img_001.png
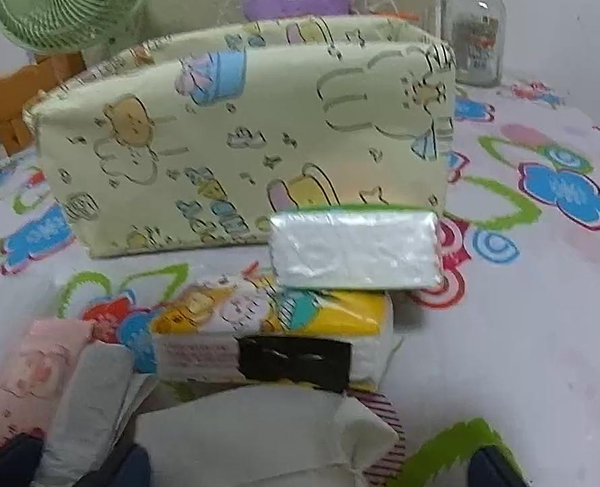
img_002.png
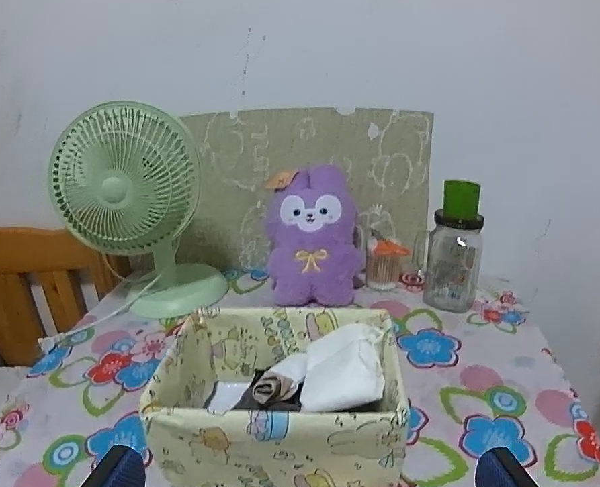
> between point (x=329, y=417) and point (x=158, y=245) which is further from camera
That would be point (x=158, y=245).
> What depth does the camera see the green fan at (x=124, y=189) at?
Looks like 490 mm.
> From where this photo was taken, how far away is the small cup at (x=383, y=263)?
Depth: 638 mm.
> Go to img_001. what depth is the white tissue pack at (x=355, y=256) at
124 mm from the camera.
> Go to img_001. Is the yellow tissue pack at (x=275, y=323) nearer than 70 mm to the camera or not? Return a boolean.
false
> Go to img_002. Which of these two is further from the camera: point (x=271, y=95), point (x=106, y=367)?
Point (x=271, y=95) lies farther out.
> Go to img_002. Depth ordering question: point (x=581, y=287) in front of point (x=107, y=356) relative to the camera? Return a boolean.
false
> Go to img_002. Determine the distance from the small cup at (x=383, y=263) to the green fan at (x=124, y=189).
Approximately 393 mm.
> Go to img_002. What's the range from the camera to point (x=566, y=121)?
Somewhere near 587 mm.
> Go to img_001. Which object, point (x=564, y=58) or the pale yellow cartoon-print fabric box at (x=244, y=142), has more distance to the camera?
Point (x=564, y=58) sits farther back.
